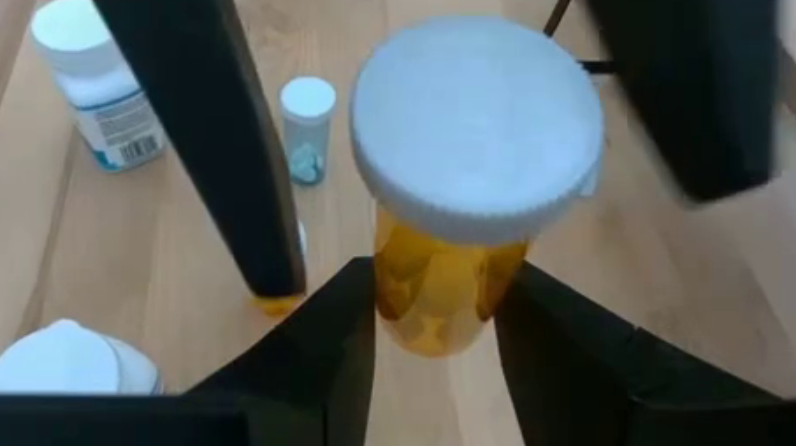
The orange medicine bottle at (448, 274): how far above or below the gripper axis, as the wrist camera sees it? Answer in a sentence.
The orange medicine bottle at (448, 274) is 0.6 inches up.

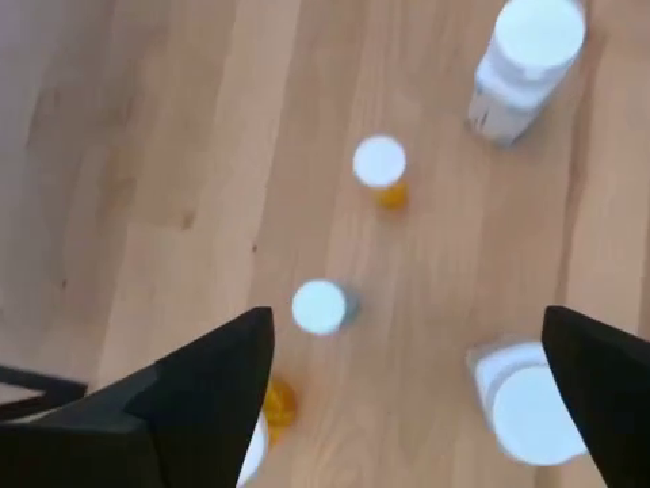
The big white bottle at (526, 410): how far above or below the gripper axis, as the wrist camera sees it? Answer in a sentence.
The big white bottle at (526, 410) is 2.5 inches down.

